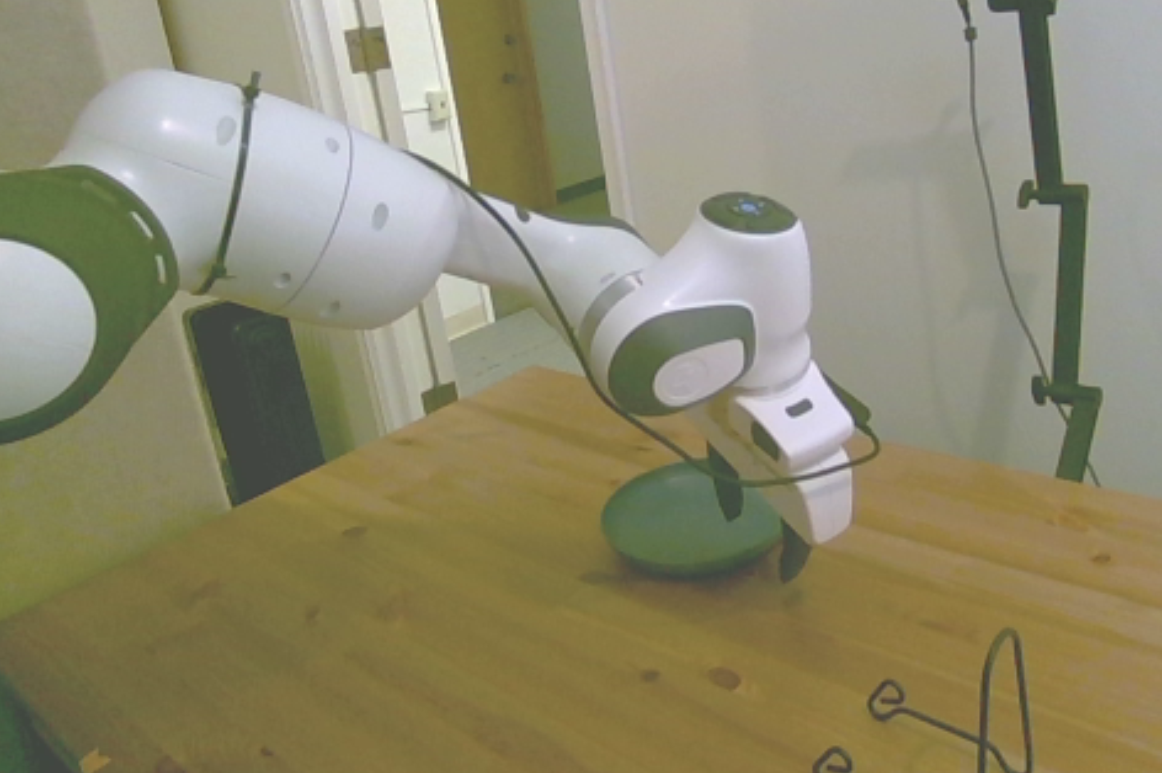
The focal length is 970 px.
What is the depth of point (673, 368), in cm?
63.6
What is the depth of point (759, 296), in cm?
66.5
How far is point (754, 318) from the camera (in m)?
0.663
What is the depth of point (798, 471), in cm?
70.3
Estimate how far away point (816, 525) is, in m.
0.714
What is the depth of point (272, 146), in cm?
45.9
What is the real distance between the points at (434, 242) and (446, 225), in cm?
1.5
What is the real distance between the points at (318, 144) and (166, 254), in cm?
9.4
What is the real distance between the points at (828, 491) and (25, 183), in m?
0.533
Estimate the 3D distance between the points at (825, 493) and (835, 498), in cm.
1.2
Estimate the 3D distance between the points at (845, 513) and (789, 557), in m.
0.093
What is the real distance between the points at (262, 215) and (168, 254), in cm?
5.0
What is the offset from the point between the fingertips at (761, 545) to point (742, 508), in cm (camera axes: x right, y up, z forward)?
-1.6, 2.6, 2.8
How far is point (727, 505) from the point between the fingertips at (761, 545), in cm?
4.6
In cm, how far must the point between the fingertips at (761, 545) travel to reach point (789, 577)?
5.1
